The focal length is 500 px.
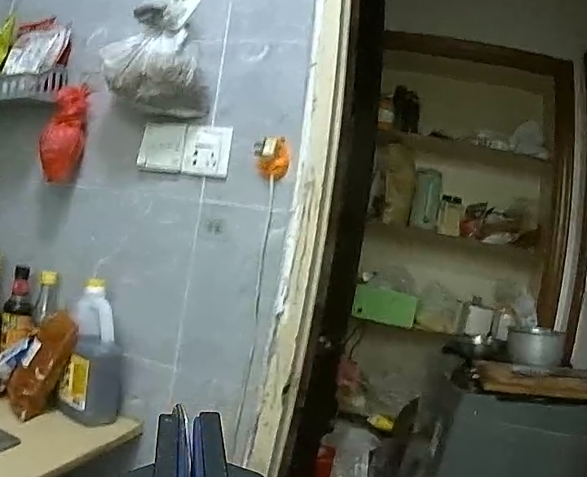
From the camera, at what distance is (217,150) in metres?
0.849

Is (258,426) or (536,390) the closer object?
(258,426)

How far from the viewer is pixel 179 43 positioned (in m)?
0.800

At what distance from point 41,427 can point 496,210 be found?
191.4 cm

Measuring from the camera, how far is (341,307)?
1749 mm

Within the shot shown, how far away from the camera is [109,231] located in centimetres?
89.2

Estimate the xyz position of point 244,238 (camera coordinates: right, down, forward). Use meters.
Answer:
(-0.081, 0.000, 0.838)

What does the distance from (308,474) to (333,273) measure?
0.687m

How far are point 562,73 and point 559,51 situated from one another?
9.7 cm

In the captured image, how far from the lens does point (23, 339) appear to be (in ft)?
2.802

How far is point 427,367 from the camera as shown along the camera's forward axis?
2038 millimetres

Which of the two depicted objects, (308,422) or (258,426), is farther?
(308,422)

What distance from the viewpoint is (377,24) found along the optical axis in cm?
165.8

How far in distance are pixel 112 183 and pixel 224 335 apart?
1.168ft

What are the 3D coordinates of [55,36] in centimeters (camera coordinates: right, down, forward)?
(-45.8, -43.2, 88.6)

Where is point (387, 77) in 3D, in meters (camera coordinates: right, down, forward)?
(0.448, -0.726, 2.168)

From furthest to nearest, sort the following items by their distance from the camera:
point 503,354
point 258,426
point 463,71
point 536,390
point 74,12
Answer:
1. point 463,71
2. point 503,354
3. point 536,390
4. point 74,12
5. point 258,426

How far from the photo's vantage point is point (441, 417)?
3.935ft

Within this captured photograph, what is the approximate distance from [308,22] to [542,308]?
1533 mm

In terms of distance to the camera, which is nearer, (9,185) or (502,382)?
(9,185)

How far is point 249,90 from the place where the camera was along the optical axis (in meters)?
0.849

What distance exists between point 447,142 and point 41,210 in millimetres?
1648

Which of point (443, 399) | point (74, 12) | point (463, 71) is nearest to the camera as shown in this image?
point (74, 12)
